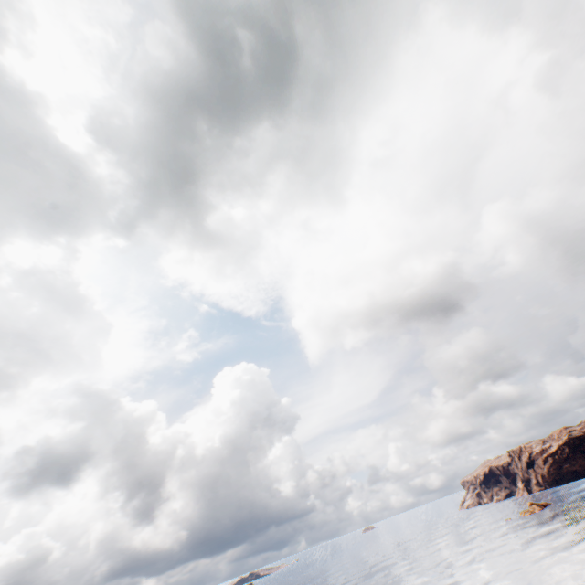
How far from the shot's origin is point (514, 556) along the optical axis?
168ft

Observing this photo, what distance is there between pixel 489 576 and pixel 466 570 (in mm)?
8881

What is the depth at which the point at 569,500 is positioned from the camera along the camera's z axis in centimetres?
7744

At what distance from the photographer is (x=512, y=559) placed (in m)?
49.6

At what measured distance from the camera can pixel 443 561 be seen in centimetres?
6525

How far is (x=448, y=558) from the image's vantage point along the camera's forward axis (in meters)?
66.9

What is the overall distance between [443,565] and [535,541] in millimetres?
19125

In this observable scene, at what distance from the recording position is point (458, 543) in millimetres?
77938

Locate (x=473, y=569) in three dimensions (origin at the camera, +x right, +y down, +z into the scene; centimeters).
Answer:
(3237, 4950, 5219)

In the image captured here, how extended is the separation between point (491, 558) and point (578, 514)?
2474 centimetres

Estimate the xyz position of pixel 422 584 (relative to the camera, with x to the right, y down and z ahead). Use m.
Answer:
(24.55, 55.04, 55.12)

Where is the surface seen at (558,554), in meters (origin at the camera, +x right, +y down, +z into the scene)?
(40.28, 39.59, 44.22)

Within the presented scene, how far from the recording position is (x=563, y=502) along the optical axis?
78438mm

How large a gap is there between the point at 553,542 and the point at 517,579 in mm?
16768

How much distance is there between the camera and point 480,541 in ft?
232

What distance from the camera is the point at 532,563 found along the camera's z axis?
44812 mm
